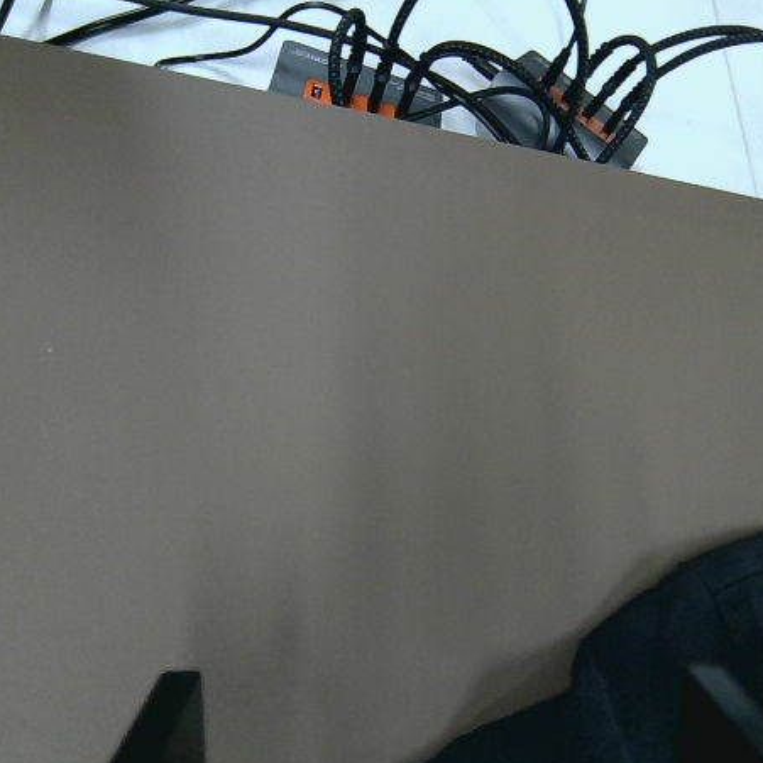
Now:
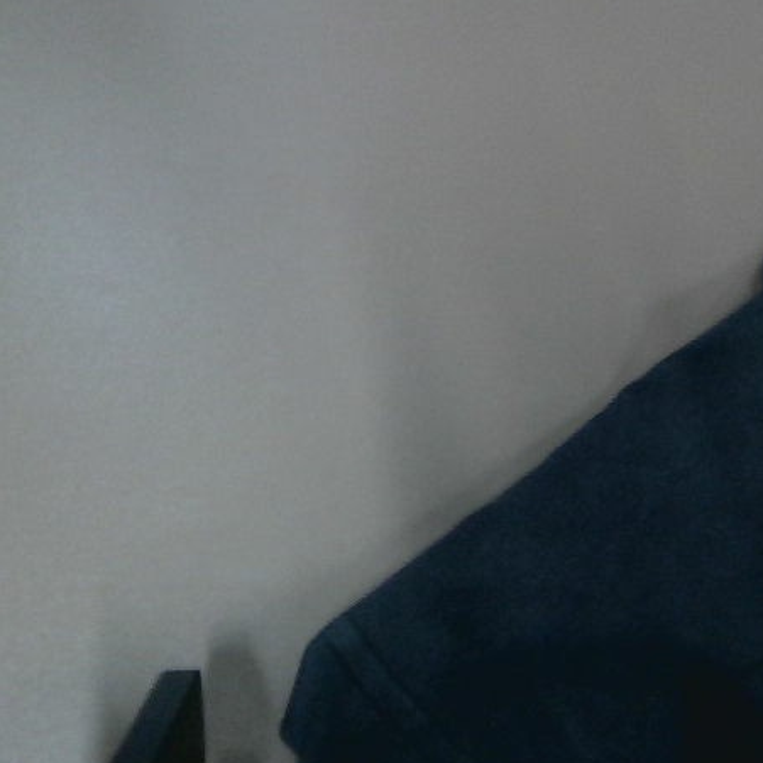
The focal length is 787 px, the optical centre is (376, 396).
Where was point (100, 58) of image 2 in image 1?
[160, 382]
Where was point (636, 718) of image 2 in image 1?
out of view
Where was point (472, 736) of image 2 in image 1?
out of view
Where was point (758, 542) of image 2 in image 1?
out of view
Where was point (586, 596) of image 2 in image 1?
out of view
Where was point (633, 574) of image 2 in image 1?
out of view
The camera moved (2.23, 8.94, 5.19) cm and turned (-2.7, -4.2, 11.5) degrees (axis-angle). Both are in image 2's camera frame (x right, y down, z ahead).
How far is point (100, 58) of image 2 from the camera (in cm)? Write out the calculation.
Same point in image 1: (160, 382)
Lens distortion: small
With the camera's turn undone = (160, 382) rotated by (2.7, 4.2, -11.5) degrees = (218, 383)
Disparity in y = 383 - 58 = 325 px
Pixels from centre = 383 - 396 = -13 px
Depth = (focal length * move down - pixels from centre * move ahead) / disparity = (787 * 8.94 - (-13) * 5.19) / 325 = (7035.78 - (-67.47)) / 325 = 7103.25 / 325 = 21.9 cm
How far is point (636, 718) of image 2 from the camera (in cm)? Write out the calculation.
Same point in image 1: out of view, so can't triangulate
Depth: about 16.2 cm
